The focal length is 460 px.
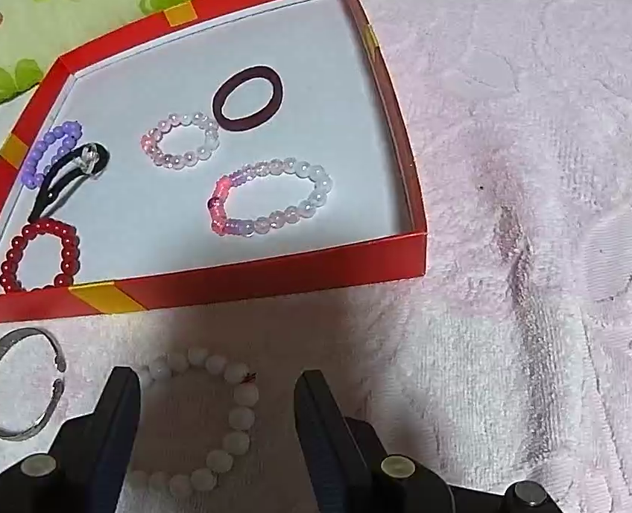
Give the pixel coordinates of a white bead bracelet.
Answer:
[204, 419]

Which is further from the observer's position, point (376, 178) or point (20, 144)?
point (20, 144)

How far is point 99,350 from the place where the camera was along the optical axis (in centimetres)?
19.5

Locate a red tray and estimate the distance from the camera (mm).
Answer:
(241, 285), 184 mm

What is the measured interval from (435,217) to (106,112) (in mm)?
249

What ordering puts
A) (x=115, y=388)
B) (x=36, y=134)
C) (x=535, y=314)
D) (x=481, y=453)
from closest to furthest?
(x=115, y=388) < (x=481, y=453) < (x=535, y=314) < (x=36, y=134)

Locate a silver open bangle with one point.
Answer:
(17, 383)

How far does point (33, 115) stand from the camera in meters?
0.309

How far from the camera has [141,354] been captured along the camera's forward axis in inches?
7.46

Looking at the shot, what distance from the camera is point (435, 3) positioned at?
304 millimetres

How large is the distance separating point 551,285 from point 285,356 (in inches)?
4.42

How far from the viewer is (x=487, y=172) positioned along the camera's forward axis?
211mm

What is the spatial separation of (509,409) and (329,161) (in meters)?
0.142

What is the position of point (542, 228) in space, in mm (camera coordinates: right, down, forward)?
(101, -12, 184)

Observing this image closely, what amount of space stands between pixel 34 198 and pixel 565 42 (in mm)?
384

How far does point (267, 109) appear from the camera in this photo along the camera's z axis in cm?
25.5

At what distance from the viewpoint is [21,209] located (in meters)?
0.270

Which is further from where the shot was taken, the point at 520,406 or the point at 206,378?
the point at 206,378

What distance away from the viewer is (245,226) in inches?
8.24

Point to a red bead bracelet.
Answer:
(40, 254)

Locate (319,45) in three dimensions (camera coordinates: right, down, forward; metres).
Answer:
(0.008, -0.141, 0.287)
